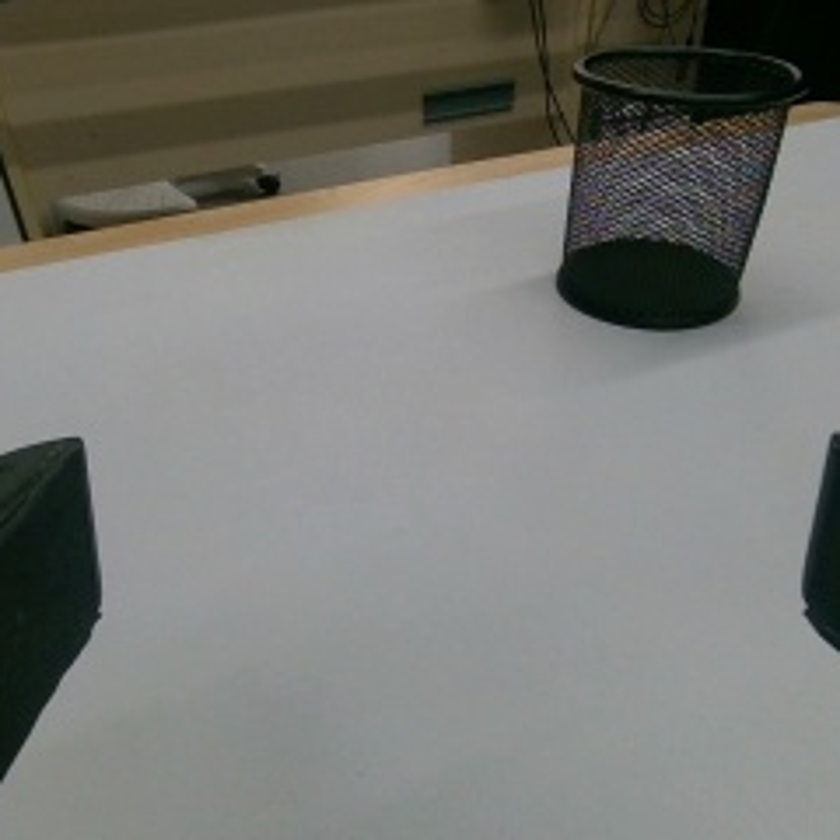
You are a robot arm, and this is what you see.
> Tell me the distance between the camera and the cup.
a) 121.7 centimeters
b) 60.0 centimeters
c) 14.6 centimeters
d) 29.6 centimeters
d)
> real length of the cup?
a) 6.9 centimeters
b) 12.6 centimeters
b)
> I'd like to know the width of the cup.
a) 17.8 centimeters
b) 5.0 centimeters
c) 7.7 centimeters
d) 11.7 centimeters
c)
